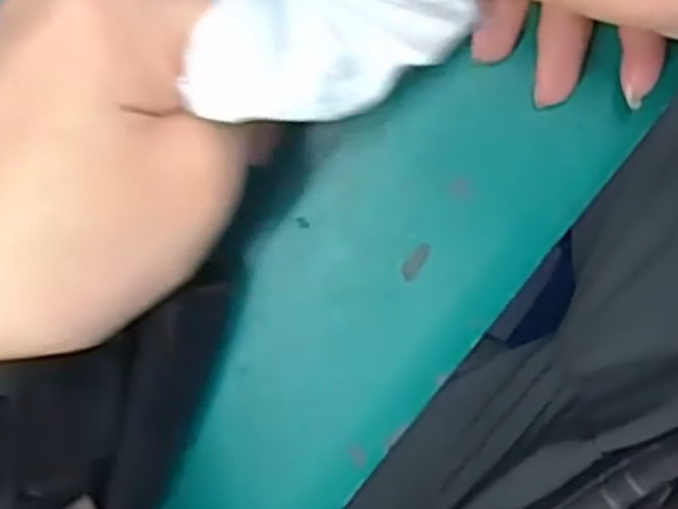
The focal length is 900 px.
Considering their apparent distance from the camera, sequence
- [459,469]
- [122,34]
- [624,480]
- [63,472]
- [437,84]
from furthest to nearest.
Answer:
[459,469], [624,480], [437,84], [63,472], [122,34]

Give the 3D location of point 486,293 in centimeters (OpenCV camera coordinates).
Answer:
(4.3, 1.1, 25.9)

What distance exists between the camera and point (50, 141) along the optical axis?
183 mm

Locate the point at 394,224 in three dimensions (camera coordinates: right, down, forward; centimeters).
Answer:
(1.6, -0.9, 25.7)

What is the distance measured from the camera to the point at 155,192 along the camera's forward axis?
188 mm

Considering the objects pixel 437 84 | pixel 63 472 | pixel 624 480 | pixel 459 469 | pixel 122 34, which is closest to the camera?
pixel 122 34

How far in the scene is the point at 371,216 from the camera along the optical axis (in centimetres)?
25.8

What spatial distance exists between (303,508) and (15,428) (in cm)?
10.6

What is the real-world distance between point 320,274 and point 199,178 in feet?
0.259

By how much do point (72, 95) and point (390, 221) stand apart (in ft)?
0.340

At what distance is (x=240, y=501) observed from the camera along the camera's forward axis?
0.274 meters

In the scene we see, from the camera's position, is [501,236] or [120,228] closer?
[120,228]

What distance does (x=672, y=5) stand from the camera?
0.576 feet

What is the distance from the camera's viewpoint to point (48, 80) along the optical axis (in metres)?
0.183

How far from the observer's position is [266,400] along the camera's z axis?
272 mm

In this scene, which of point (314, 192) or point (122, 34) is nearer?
point (122, 34)

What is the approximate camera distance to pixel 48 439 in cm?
20.3

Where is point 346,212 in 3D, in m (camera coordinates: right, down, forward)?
(0.002, -0.013, 0.259)

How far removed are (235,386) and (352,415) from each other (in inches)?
1.39

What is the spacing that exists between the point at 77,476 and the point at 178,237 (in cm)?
6.2

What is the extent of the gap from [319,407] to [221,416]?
0.094 ft

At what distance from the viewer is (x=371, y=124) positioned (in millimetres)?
252

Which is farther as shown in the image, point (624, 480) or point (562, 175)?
point (624, 480)
